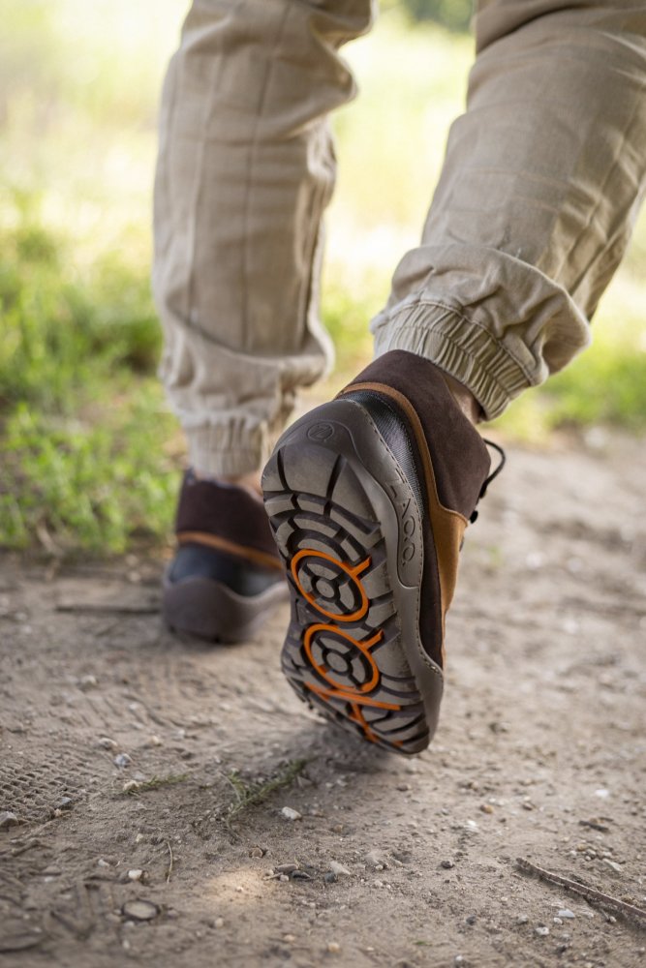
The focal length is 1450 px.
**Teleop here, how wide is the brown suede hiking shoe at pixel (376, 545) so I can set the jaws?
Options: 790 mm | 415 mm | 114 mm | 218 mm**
114 mm

